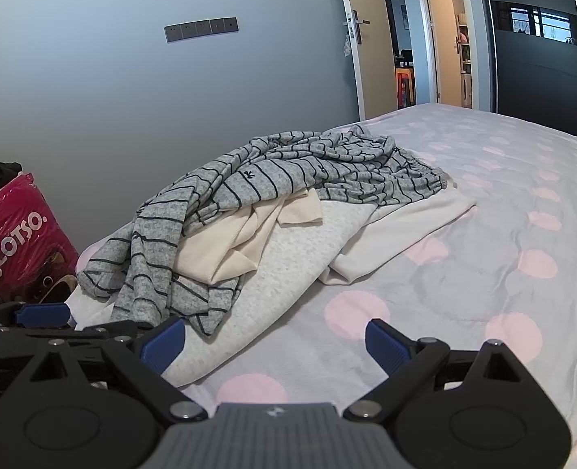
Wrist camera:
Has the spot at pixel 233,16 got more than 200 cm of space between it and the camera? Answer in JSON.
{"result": false}

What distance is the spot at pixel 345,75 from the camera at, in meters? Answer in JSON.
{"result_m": 1.383}

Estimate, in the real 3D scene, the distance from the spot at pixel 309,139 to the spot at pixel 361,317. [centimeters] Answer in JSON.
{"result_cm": 31.1}

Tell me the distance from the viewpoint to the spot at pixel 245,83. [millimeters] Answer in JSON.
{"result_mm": 1124}

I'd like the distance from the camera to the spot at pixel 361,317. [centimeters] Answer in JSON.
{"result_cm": 28.7}

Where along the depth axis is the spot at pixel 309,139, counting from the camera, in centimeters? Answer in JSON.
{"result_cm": 48.4}

